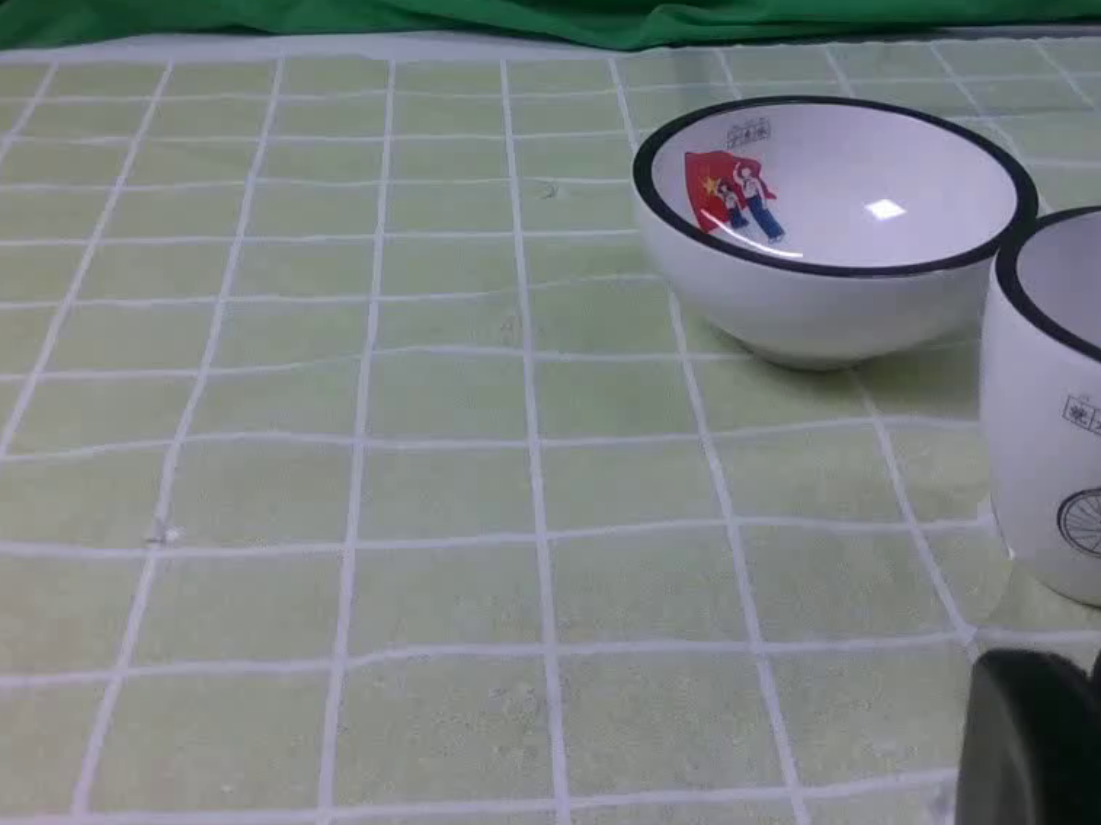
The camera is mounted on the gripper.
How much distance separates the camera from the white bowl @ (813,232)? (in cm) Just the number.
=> 41.6
